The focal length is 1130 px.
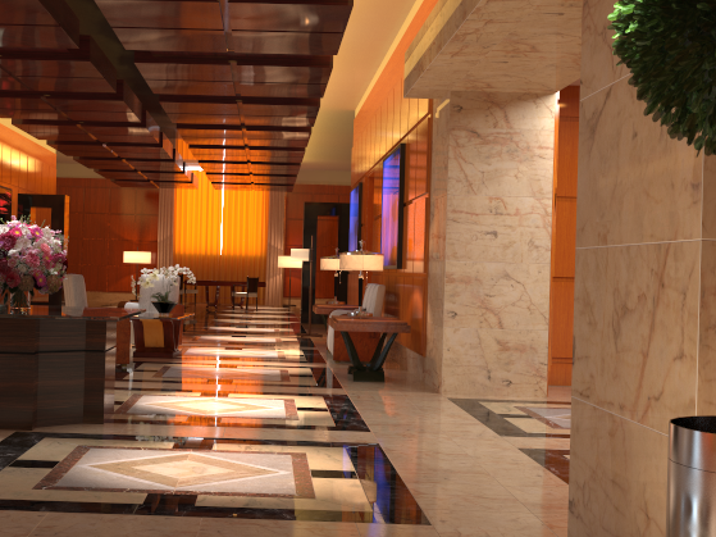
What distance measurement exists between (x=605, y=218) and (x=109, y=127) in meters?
14.6

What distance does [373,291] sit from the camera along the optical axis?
13629mm

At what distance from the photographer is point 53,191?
2752cm

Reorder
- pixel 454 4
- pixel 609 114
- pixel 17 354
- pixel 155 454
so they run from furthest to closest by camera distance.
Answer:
pixel 454 4 > pixel 17 354 > pixel 155 454 > pixel 609 114

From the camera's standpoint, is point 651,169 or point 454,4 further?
point 454,4

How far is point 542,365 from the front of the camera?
34.2 ft

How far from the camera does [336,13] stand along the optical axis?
9734mm

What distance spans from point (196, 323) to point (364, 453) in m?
15.2

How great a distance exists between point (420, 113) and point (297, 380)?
3.09 m

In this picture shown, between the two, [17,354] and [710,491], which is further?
[17,354]

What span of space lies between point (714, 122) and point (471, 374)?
27.0ft

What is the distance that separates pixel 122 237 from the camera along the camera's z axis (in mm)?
34422

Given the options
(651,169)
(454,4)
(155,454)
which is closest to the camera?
(651,169)

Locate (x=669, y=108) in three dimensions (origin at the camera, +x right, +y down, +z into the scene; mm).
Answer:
(619, -321, 2348)

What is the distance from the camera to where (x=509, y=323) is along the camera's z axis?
10.4 metres

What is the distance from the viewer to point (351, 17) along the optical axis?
13.9m

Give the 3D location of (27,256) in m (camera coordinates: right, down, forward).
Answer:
(-2.22, -0.08, 7.47)

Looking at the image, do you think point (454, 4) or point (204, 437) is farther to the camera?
point (454, 4)

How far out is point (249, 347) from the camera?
15.4 metres

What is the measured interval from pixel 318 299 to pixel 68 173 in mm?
8628

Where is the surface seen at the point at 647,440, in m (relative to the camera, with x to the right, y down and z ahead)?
(0.93, 0.55, 3.79)

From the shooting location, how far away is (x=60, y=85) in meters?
13.7

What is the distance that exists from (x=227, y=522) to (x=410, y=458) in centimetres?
210
